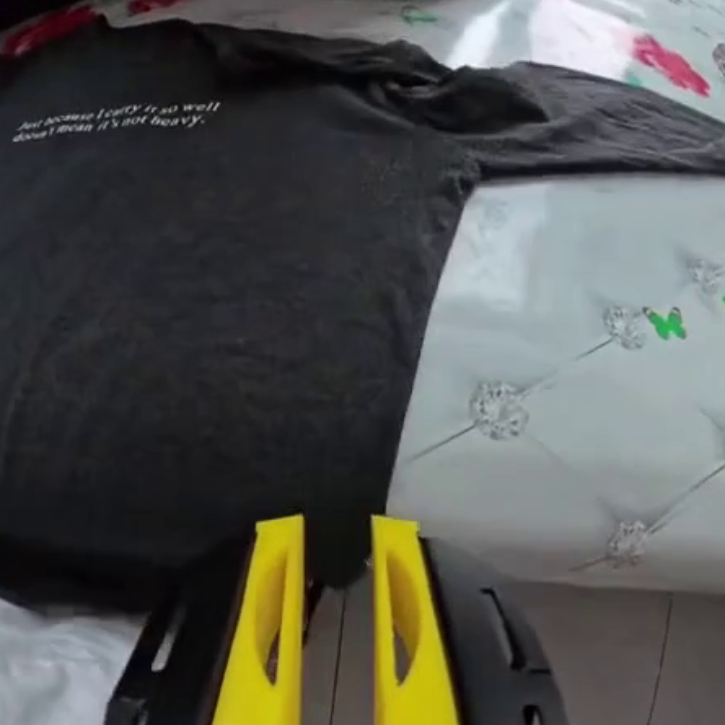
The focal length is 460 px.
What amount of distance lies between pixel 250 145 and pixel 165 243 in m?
0.095

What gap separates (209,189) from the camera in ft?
0.949

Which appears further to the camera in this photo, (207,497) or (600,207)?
(600,207)

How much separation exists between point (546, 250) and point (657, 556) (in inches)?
7.93

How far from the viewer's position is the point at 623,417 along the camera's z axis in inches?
9.91

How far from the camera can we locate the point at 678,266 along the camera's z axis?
1.017ft

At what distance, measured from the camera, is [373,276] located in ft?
0.871

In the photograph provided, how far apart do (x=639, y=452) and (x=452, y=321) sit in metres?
0.133

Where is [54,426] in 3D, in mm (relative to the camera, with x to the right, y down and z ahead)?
(-175, 24, 226)

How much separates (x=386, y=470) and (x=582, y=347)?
0.467ft

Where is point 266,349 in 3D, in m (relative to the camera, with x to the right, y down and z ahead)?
(-0.050, -0.008, 0.243)

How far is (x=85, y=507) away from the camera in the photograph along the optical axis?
22.1 centimetres

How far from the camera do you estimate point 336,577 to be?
226 millimetres

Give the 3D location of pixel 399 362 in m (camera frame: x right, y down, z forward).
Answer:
(0.020, 0.000, 0.246)

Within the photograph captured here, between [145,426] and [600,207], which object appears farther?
[600,207]

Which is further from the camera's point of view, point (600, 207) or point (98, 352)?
point (600, 207)

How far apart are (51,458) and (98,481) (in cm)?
3.4

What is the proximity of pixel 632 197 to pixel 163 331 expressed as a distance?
1.140 feet

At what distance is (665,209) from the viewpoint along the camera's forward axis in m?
0.333

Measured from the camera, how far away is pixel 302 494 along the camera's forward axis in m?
0.221

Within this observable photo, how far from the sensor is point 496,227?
297 millimetres
